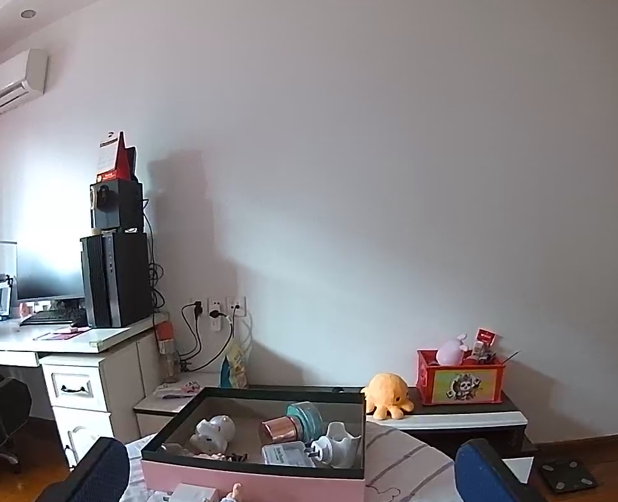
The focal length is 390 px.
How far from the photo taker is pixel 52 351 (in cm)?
116.4

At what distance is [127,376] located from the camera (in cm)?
129.6

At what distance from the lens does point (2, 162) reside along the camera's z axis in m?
1.83

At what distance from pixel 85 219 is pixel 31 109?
2.999 feet

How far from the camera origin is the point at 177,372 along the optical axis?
1.59 metres

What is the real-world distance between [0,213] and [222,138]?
4.866 ft

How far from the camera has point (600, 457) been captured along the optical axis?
53.56 inches

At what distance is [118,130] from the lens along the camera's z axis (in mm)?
1727

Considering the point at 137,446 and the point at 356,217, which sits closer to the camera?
the point at 137,446

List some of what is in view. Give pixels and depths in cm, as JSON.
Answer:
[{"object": "white charger", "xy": [192, 498], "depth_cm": 36.8}, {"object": "orange plush", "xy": [389, 395], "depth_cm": 128.9}, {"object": "red crate", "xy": [465, 380], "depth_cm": 134.0}, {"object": "computer", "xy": [107, 278], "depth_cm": 135.8}, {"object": "pink box", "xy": [252, 484], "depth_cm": 38.7}, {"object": "low cabinet", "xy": [461, 421], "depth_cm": 120.9}]

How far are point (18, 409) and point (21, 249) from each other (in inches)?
79.72

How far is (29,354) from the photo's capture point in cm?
116.9

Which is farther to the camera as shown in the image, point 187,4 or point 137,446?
point 187,4

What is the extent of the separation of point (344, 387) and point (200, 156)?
1.20 m

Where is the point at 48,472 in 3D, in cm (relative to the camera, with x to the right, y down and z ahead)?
(-129.1, 101.9, 136.4)

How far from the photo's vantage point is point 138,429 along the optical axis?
130.4cm

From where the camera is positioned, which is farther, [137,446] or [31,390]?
[31,390]

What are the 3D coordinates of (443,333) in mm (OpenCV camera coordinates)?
(574, 330, 1561)
